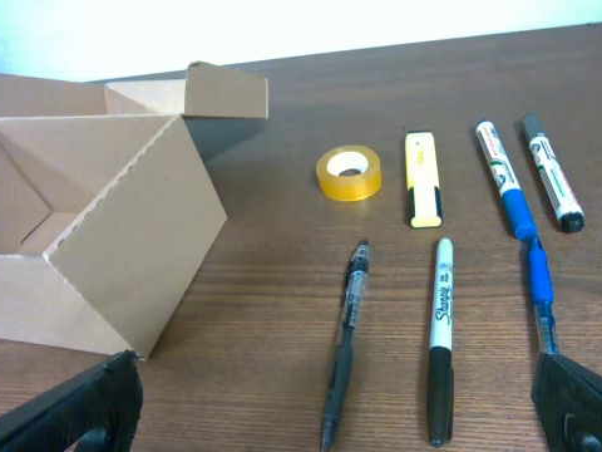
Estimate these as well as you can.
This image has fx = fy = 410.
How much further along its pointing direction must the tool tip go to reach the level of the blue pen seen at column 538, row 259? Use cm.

15.6 centimeters forward.

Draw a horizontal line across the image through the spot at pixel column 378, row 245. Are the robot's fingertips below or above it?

The robot's fingertips appear below the spot at pixel column 378, row 245 in the image.

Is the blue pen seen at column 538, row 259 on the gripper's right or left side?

I'm going with right.

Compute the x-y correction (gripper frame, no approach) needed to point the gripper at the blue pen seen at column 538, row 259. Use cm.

Shift 12.5 centimeters right and 5.7 centimeters down.

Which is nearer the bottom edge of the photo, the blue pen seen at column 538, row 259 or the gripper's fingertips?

The gripper's fingertips are closer to the bottom edge than the blue pen seen at column 538, row 259.

